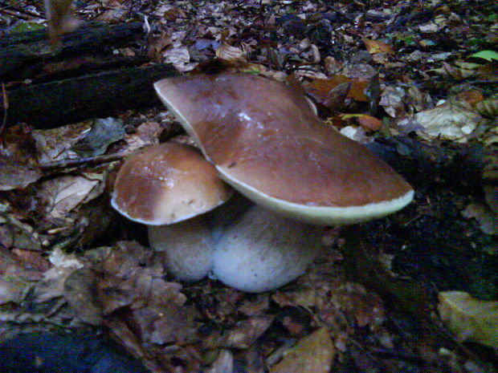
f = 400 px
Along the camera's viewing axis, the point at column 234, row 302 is 28.5 centimeters out.
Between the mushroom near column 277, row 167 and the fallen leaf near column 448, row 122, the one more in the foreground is the mushroom.
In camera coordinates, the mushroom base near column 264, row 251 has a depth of 27.6 centimeters.
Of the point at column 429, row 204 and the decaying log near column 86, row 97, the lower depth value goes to the point at column 429, row 204.
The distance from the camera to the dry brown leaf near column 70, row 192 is 33.2 centimeters.
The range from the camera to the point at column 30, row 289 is 25.5 centimeters.
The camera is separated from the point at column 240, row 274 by 27.9 centimeters.
